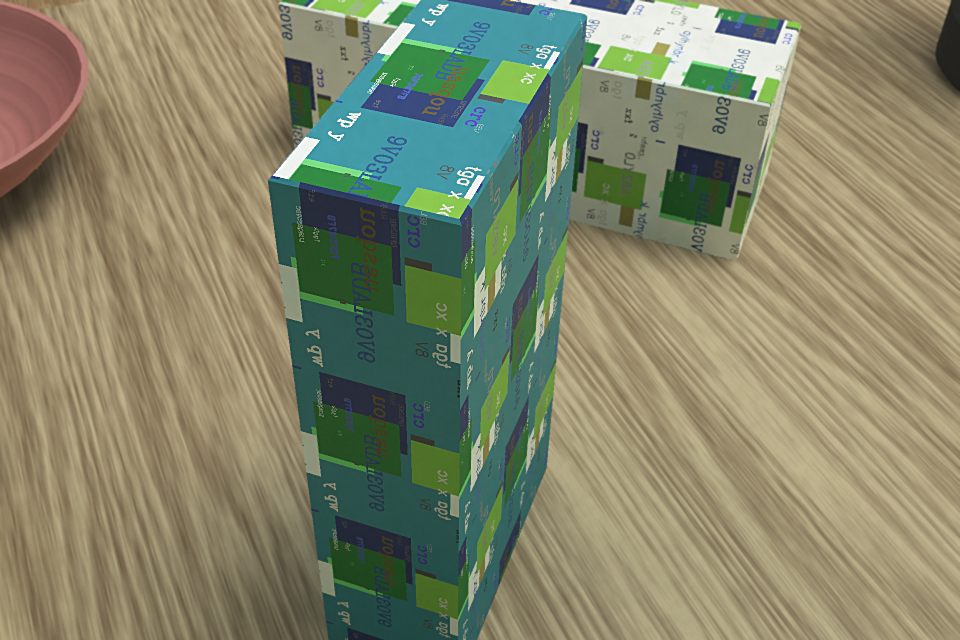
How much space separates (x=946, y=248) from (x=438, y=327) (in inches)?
12.53

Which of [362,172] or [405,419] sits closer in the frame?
[362,172]

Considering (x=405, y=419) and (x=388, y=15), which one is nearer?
(x=405, y=419)

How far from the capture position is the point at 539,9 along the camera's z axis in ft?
0.877

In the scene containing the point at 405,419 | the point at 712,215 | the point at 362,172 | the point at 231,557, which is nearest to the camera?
the point at 362,172

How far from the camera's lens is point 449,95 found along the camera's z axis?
0.783 feet

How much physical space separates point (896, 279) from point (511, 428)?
226mm

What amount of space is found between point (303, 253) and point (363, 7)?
261 mm

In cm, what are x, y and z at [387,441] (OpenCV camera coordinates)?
(-2.1, 2.7, 25.6)

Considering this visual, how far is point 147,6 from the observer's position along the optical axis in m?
0.612

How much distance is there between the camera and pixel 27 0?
2398 millimetres

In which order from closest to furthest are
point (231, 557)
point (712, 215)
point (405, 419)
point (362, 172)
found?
point (362, 172)
point (405, 419)
point (231, 557)
point (712, 215)

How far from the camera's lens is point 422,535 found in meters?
0.275

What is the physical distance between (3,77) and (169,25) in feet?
0.333

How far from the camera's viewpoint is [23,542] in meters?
0.353

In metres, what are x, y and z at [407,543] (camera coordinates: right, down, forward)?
(-0.018, 0.055, 0.280)

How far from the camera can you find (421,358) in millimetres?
234

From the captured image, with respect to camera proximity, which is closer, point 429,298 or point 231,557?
point 429,298

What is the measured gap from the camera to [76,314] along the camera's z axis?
43.1cm

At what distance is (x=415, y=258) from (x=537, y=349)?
3.92 inches

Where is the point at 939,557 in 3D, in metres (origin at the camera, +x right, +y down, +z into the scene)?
(0.144, 0.075, 0.356)

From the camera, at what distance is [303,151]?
8.75 inches

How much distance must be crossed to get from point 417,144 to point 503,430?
0.094 m
